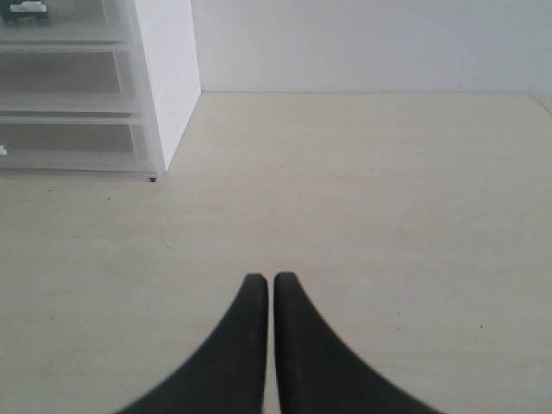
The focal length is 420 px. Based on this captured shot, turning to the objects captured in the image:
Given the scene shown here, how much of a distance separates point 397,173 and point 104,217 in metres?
0.317

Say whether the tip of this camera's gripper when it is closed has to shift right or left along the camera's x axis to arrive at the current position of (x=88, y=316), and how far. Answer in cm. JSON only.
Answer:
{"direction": "left", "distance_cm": 14.0}

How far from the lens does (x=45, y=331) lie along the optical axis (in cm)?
31.4

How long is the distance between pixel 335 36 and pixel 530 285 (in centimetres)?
42.4

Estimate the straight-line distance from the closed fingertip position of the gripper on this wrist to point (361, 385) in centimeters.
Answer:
5.6

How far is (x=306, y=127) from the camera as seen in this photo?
1.909ft

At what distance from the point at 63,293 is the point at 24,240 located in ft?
0.289

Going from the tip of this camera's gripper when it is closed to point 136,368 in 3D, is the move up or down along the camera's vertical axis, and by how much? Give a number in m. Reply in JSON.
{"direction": "down", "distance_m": 0.089}

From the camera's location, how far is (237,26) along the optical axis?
0.620 metres

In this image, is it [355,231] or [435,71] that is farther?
[435,71]

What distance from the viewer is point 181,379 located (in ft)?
0.223

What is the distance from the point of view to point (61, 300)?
13.26 inches

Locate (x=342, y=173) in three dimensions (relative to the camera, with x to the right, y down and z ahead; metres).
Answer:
(0.078, -0.017, 0.485)

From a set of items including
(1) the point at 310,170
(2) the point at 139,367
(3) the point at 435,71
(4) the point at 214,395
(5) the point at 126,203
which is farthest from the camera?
(3) the point at 435,71

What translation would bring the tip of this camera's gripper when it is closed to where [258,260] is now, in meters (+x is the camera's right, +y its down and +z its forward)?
(-0.014, 0.031, 0.251)

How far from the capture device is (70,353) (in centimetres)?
29.9

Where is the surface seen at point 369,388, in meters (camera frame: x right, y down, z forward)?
(0.014, 0.031, 0.066)

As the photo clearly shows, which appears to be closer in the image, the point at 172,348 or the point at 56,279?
the point at 172,348

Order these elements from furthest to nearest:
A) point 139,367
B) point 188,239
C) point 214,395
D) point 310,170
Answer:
1. point 310,170
2. point 188,239
3. point 139,367
4. point 214,395

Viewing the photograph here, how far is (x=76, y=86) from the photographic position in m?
0.436

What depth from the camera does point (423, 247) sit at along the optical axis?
1.263ft

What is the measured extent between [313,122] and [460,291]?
32.0 cm

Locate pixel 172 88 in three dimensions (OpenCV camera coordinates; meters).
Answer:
(-0.122, -0.119, 0.507)

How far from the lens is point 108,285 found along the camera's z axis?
1.146 ft

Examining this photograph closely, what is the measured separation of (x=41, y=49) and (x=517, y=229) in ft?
1.566

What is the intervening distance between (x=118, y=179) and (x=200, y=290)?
0.197 metres
